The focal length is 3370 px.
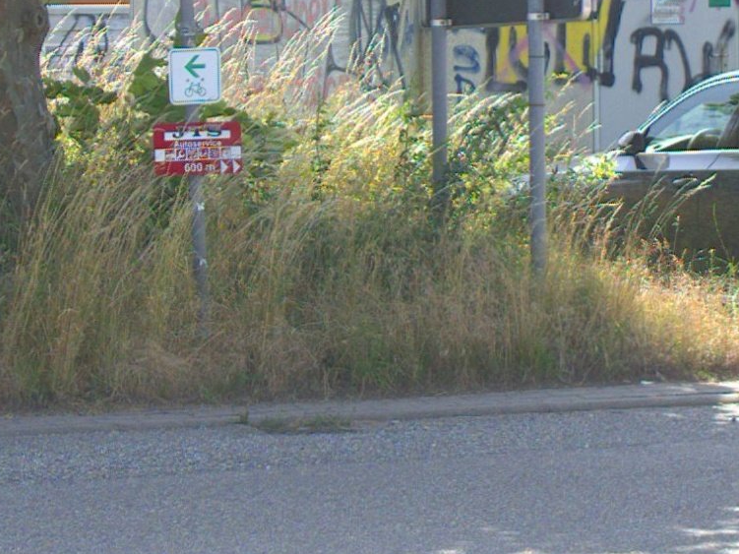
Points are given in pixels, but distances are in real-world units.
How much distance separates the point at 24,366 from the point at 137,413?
515 millimetres

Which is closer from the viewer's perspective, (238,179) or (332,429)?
(332,429)

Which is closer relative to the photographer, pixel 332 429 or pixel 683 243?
pixel 332 429

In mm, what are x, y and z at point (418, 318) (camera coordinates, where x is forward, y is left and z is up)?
(15022, -220, -180)

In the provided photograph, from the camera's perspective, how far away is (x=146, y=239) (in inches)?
575

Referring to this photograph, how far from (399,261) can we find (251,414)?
154 cm

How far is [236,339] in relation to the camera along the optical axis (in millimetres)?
14785

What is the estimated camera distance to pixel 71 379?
46.5 feet

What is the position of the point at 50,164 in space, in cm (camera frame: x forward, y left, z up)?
(1693, 161, 56)

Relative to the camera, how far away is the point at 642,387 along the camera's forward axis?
15.1 meters

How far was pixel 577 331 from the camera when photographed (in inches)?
604

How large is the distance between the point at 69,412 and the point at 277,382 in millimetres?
1011

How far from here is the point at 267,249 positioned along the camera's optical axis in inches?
639

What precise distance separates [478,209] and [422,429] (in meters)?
2.39

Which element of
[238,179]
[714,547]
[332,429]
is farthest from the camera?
[238,179]

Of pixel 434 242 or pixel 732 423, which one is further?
pixel 434 242

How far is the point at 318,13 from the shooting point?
83.7 ft

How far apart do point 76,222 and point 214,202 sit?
78cm

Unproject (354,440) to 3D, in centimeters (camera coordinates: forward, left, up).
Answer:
(1353, 6, -65)

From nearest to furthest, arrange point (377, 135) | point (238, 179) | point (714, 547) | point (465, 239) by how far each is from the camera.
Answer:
point (714, 547)
point (238, 179)
point (465, 239)
point (377, 135)

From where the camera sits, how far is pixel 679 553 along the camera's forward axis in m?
10.7

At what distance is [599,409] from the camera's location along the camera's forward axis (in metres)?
14.6

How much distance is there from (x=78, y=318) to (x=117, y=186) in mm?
2128
